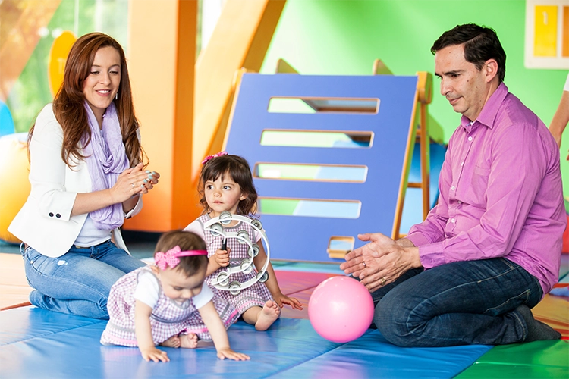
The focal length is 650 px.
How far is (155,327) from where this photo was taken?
221 cm

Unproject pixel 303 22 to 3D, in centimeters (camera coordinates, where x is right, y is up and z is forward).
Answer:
(25, 224, 867)

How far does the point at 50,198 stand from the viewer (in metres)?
2.60

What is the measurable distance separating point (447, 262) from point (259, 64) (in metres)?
4.87

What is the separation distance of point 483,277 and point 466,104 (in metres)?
0.66

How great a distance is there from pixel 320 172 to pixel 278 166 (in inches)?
92.3

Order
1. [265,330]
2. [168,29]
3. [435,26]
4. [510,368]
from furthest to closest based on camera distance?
[435,26] → [168,29] → [265,330] → [510,368]

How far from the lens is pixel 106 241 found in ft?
9.59

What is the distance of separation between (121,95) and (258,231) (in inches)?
35.3

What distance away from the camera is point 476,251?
7.47 feet

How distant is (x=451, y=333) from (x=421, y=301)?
18 cm

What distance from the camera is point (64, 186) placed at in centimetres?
272

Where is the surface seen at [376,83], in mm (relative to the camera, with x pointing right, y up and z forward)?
(686, 793, 4809)

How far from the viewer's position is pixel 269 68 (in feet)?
29.8

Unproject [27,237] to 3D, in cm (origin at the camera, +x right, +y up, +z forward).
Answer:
(-106, -20, 268)

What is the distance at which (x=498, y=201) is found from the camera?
224 cm

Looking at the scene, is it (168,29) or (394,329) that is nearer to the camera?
(394,329)

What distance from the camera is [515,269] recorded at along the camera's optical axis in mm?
2311

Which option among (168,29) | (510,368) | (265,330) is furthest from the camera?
(168,29)

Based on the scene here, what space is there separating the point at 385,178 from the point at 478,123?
6.40 feet

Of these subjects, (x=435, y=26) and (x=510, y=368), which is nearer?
(x=510, y=368)

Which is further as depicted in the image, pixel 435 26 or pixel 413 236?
pixel 435 26

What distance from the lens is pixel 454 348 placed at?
2.28 metres
